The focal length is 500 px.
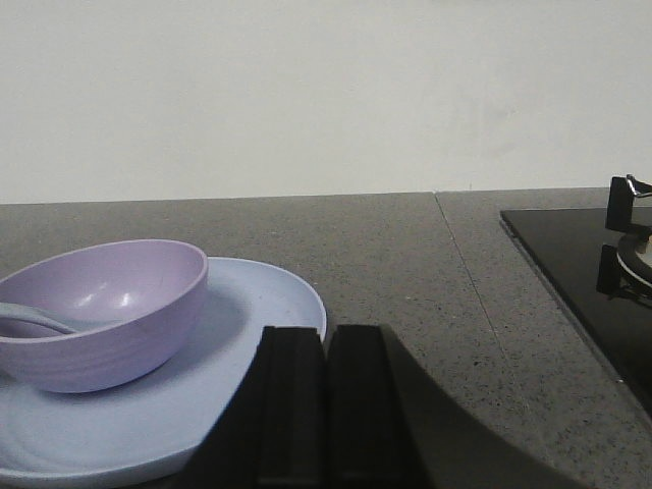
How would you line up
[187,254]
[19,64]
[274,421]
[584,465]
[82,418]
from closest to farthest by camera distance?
[274,421]
[584,465]
[82,418]
[187,254]
[19,64]

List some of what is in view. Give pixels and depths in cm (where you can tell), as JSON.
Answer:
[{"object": "pan support", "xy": [627, 204], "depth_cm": 43.3}, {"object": "plate", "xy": [246, 326], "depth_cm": 34.6}, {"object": "black cooktop", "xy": [581, 276]}, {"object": "bowl", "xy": [103, 311], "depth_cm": 35.1}, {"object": "spoon handle", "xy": [32, 314], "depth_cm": 28.3}]

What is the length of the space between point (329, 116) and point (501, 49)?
21.5 cm

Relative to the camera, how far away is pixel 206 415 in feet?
0.873

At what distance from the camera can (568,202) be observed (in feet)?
1.910

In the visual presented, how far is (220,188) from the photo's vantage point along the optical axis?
0.680 metres

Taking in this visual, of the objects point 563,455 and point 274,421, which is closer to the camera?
point 274,421

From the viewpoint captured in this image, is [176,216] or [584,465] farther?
[176,216]

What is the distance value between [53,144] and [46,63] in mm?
103

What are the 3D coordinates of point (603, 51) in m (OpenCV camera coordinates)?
(0.319, -0.204, 0.581)

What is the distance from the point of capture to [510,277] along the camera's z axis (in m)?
0.410

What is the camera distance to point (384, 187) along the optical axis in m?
0.657

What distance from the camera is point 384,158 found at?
25.41 inches

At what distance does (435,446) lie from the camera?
71 millimetres

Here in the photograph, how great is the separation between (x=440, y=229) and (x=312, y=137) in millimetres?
217

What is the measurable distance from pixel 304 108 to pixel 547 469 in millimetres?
597

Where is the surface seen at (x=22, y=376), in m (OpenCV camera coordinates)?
(-0.151, 0.074, 0.257)

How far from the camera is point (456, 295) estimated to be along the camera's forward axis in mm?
385
